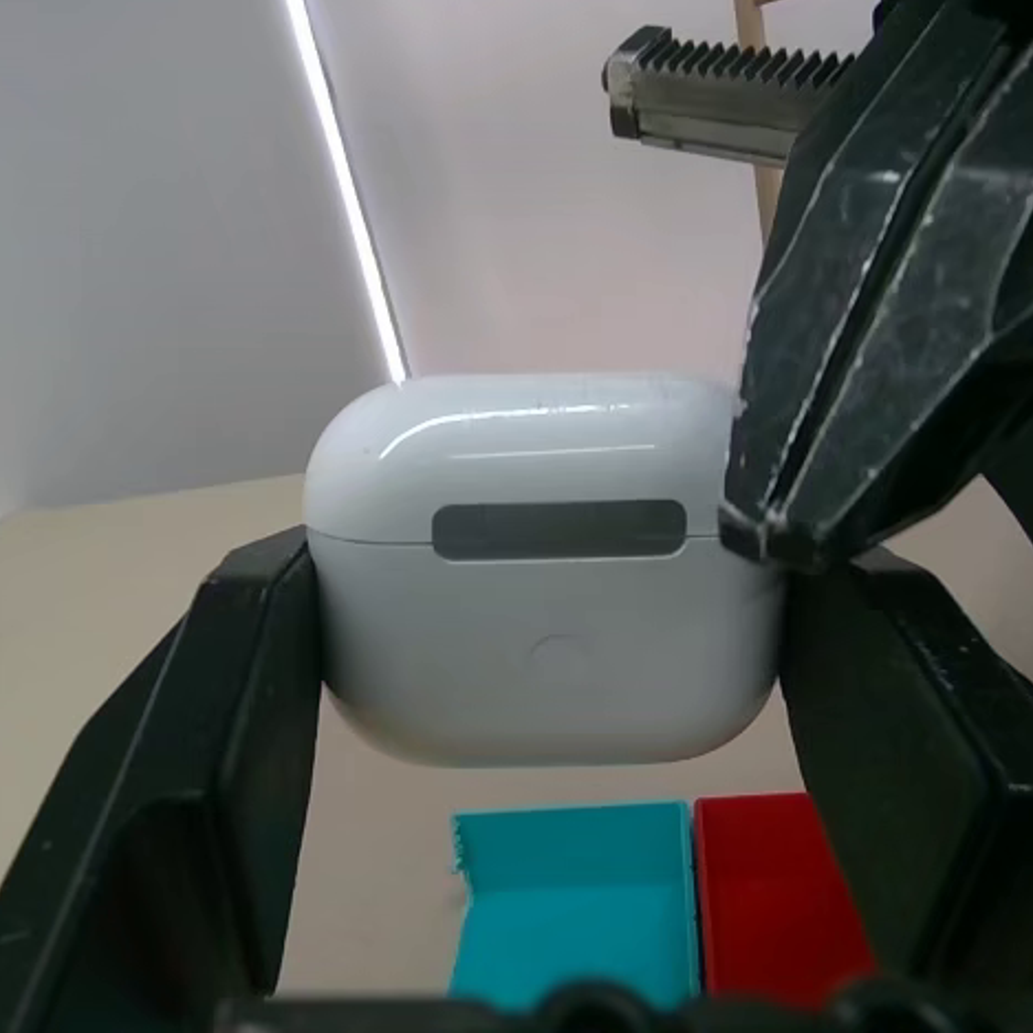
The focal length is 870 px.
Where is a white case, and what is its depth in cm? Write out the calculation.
Location: (545, 567)
Edge pixels: (319, 575), (755, 565)
Span in the image = √((755 - 319)² + (575 - 565)²) = 436 px
Real span ≈ 4.2 cm
Depth = focal length × real span / span in the image = 870 × 4.2 / 436 = 8.4 cm
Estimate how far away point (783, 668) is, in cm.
9.2
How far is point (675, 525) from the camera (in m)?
0.082
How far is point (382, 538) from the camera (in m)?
0.084
